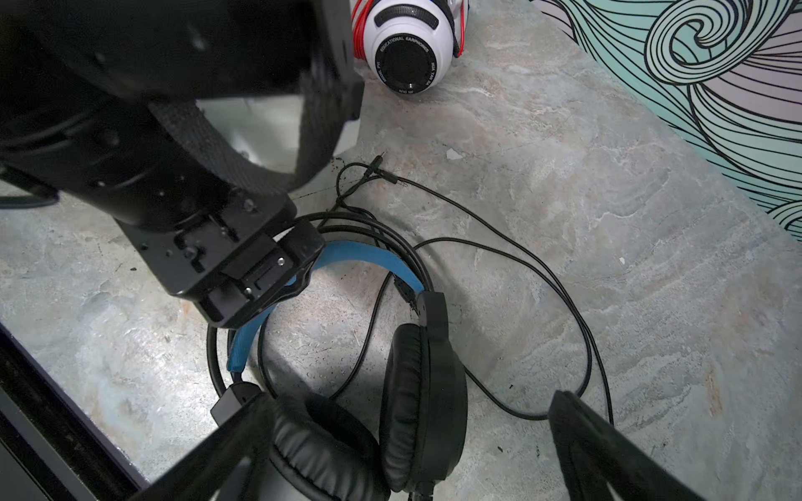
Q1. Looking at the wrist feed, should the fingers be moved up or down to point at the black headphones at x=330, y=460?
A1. Down

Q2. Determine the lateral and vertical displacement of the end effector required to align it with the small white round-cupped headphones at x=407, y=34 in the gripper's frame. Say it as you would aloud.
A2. Left by zero centimetres / up by fourteen centimetres

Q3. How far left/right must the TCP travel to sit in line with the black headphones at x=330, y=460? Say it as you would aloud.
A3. Left by five centimetres

